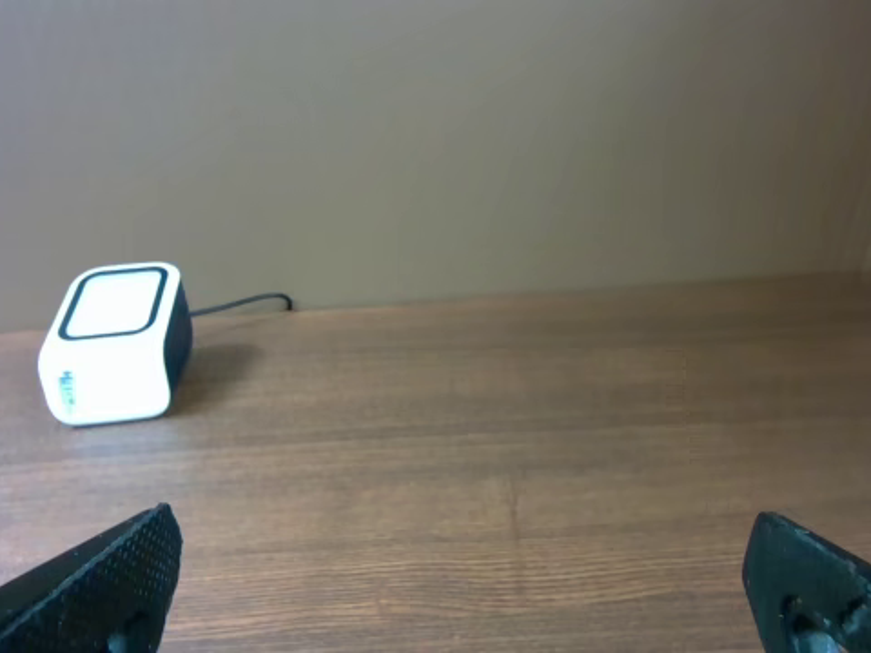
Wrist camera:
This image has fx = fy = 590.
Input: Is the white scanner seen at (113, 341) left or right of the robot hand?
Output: left
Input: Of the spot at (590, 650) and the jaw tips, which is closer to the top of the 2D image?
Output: The jaw tips.
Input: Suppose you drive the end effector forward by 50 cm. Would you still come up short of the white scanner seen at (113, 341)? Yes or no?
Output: No.
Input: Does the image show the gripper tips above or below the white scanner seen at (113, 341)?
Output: Below.
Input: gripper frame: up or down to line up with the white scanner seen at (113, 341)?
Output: Down.
